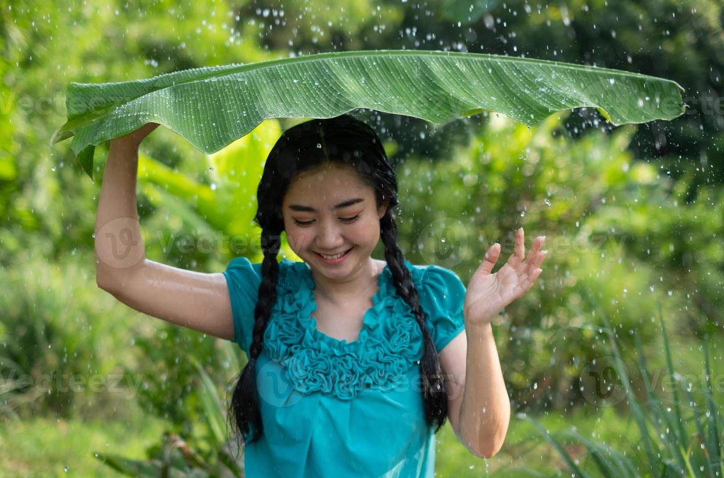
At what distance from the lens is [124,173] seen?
2.05m

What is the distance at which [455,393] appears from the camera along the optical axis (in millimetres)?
2214

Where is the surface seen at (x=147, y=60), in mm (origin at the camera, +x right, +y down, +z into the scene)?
(-2751, -2295, 11560)

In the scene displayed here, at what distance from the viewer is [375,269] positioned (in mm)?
2453

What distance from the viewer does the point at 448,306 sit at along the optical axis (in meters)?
2.35

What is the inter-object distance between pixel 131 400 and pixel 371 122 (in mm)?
3499

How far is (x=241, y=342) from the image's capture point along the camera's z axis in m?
2.35

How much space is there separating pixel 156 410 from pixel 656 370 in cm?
376

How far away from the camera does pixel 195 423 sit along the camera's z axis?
15.7 ft

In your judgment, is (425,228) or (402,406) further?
(425,228)

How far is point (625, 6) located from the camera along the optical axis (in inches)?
403

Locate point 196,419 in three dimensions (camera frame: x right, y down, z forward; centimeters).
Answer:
(-88, 95, 472)

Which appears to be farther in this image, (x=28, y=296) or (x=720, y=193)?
(x=720, y=193)

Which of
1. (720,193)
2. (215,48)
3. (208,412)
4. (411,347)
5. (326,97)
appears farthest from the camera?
(215,48)

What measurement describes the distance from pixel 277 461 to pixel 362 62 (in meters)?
0.97

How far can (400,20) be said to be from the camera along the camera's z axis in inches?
545

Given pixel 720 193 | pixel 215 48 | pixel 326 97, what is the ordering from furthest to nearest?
pixel 215 48 → pixel 720 193 → pixel 326 97

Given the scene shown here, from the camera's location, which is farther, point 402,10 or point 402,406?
point 402,10

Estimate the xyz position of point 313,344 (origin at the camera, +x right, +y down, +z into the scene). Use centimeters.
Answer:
(-12, 26, 223)

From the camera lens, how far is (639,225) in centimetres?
797

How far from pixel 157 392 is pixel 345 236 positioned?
2.94m

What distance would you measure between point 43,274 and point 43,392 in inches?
40.6

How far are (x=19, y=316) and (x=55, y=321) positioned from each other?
0.90ft
